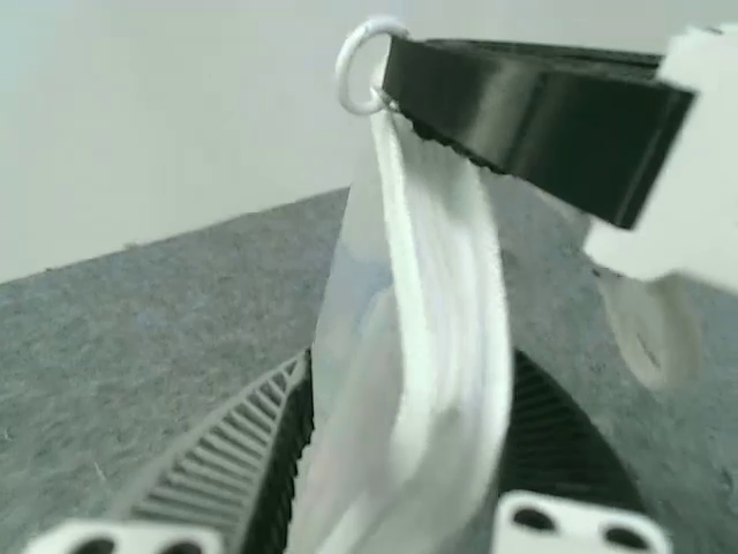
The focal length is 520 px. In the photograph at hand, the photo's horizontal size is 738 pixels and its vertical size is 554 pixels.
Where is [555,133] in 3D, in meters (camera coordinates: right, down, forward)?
(0.029, -0.023, 0.081)

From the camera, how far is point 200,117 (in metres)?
0.480

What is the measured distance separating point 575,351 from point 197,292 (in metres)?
0.311

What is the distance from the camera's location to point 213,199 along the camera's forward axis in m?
0.526

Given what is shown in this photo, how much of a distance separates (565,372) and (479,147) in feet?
1.085

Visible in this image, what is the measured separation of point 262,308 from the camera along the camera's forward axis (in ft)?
1.407

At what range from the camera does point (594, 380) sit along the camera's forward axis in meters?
0.377

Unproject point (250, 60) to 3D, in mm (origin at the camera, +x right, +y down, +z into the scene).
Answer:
(-110, -206, 491)

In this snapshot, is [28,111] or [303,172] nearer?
[28,111]

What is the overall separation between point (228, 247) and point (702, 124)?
47.8 cm

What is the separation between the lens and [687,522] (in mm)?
284

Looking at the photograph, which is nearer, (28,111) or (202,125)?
(28,111)

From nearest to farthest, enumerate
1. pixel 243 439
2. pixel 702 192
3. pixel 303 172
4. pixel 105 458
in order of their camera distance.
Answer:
pixel 702 192
pixel 243 439
pixel 105 458
pixel 303 172

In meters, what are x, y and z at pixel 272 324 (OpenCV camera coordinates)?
(-0.076, 0.035, 0.411)

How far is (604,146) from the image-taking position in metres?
0.076

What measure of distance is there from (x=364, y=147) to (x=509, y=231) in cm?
20.3

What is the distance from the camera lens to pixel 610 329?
42.7cm

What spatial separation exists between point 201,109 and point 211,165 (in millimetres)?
55

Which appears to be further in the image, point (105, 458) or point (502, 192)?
point (502, 192)

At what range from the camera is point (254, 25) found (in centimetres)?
47.9

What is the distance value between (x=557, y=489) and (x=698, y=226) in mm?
43

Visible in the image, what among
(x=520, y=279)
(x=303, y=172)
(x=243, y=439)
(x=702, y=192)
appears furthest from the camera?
(x=303, y=172)

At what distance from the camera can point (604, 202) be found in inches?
3.04
